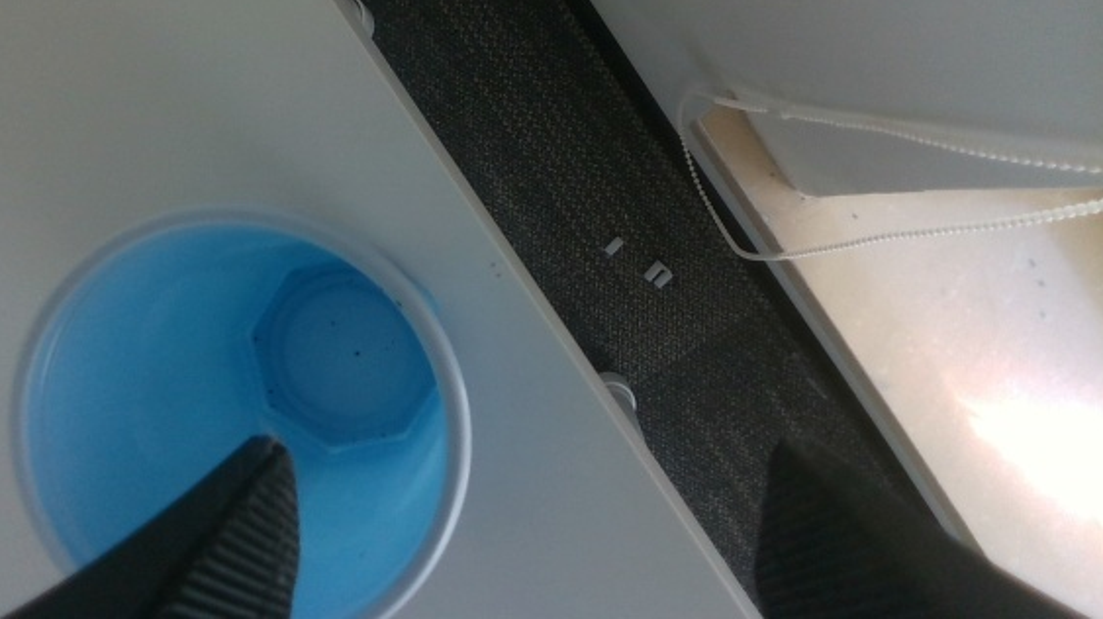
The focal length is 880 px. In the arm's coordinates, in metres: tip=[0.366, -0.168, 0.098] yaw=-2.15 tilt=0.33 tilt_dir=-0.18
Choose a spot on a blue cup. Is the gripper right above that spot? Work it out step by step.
Blue cup: at (149, 384)
Going straight down, the gripper lands at: (562, 375)
Error right in the image ≈ -0.081 m
Error up in the image ≈ 0.003 m
Image right, in the arm's axes = (cos(yaw), sin(yaw)) = (cos(-2.15), sin(-2.15)) = (-0.547, -0.837)
Image up, in the arm's axes = (-sin(yaw), cos(yaw)) = (0.837, -0.547)
Move = error right * image right + error up * image up = -0.081 * (-0.547, -0.837) + 0.003 * (0.837, -0.547) = (0.047, 0.066) m
Target = tip + move = (0.366, -0.168) + (0.047, 0.066) = (0.413, -0.102) m
Length of the move = sqrt(0.047^2 + 0.066^2) = 0.081 m
Lined up (within 0.02 m)? 0.081 >= 0.02, so no
